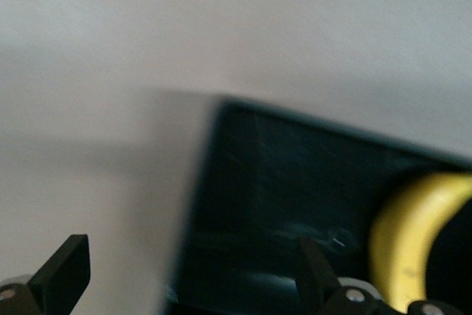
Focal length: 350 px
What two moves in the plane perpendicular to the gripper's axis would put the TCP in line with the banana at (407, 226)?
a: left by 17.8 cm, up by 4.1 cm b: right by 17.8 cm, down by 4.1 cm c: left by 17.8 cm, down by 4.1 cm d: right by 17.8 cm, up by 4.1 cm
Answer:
b
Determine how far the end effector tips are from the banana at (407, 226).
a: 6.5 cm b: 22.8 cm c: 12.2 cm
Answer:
b
